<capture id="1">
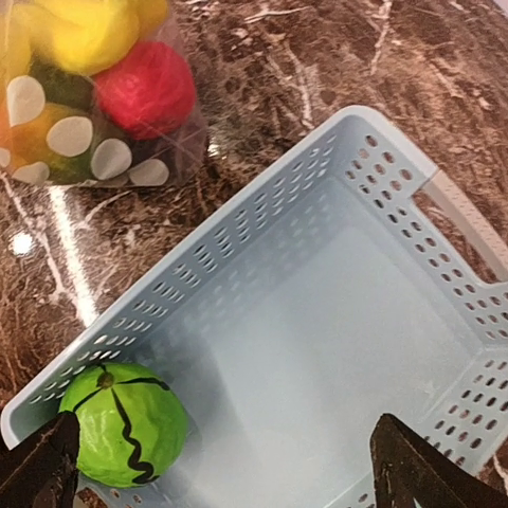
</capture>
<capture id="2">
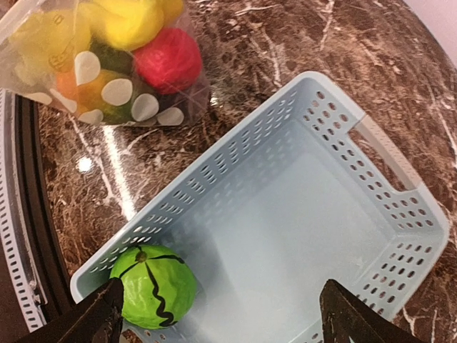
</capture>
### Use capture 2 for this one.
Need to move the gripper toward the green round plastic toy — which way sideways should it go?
Left.

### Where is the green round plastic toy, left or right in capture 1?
Left.

